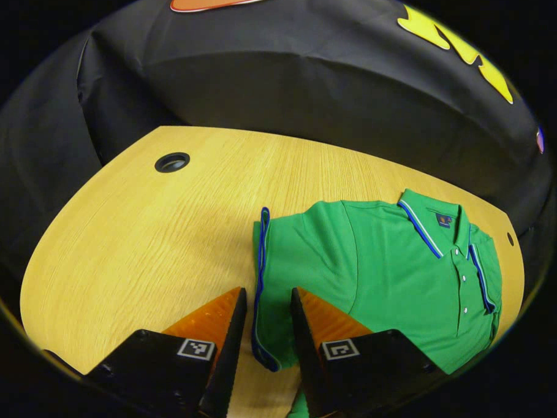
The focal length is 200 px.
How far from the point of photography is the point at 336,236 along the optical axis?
0.18 meters

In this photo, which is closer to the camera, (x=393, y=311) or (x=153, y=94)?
(x=393, y=311)

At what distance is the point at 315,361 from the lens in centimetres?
6.0

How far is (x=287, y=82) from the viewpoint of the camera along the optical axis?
0.822 ft

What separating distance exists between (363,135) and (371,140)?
18 mm

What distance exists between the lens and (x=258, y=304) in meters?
0.13

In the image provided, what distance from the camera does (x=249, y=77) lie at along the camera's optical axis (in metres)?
0.25

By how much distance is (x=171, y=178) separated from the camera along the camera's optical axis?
0.22 metres

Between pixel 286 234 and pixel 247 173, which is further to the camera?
pixel 247 173

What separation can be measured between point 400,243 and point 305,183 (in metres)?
0.14

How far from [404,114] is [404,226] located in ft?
0.72

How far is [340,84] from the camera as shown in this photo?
0.774 feet

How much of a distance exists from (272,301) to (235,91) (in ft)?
1.13

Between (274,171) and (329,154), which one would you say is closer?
(274,171)

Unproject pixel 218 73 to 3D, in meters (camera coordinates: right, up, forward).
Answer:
(-0.098, 0.261, 0.244)

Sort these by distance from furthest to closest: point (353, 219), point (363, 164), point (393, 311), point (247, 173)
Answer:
point (363, 164) → point (247, 173) → point (353, 219) → point (393, 311)

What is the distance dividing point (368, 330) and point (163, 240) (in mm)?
180

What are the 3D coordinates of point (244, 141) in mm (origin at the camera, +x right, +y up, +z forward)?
(-55, 125, 300)

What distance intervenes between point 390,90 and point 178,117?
391mm

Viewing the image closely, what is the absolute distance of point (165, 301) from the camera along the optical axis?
0.390 feet

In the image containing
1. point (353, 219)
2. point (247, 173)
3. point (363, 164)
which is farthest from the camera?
point (363, 164)

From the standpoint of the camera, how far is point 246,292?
13.5cm

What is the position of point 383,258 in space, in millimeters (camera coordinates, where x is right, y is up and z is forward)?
(105, -55, 170)
